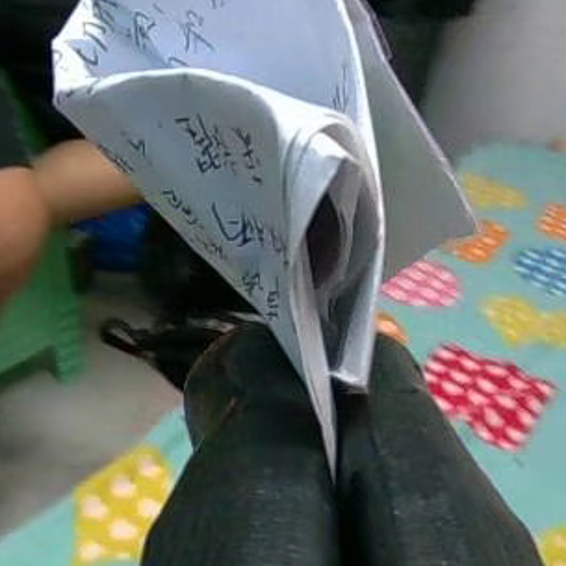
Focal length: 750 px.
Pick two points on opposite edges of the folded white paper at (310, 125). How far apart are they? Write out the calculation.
Physical size ~ 3.7 cm
Edges: (175, 230), (390, 65)
Apparent size = sqrt((390 - 175)**2 + (230 - 65)**2) = 271 px
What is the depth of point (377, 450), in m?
0.066
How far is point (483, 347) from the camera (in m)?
0.811
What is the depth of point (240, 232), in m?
0.092
